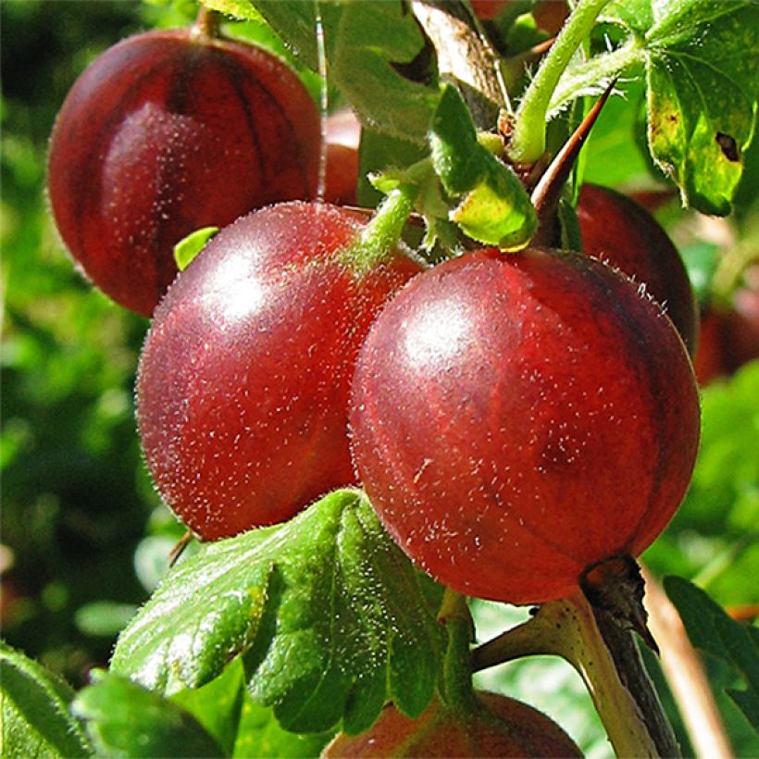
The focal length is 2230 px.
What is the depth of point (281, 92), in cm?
14.8
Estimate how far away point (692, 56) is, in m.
0.125
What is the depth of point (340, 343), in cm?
12.1
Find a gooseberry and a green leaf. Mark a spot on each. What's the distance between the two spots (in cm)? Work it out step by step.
Gooseberry: pixel (522, 420), depth ~ 11.1 cm
Green leaf: pixel (295, 620), depth ~ 12.0 cm
Gap in the image plane ~ 1.6 cm
Depth gap = 12.0 - 11.1 = 0.9 cm
Distance = sqrt(gap in the image plane**2 + depth gap**2) = sqrt(1.6**2 + 0.9**2) = 1.8 cm
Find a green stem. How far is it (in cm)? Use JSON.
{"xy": [457, 653], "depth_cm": 12.9}
